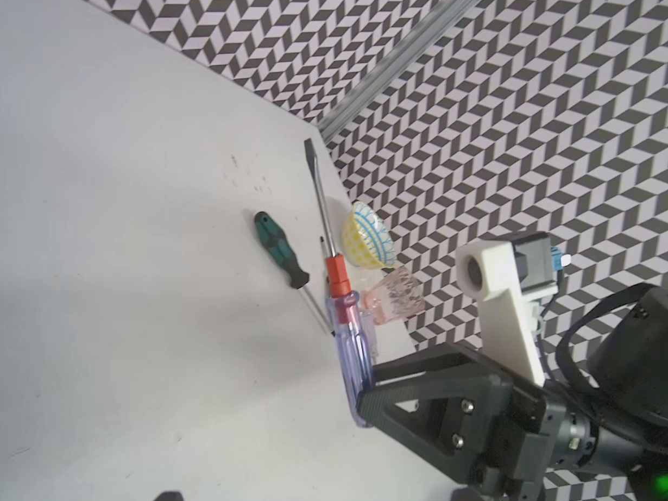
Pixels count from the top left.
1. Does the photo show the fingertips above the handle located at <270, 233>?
No.
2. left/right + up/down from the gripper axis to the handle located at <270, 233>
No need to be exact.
It's 3 centimeters to the left and 6 centimeters down in the gripper's frame.
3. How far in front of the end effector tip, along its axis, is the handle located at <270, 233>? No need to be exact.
I'd say 37 centimeters.
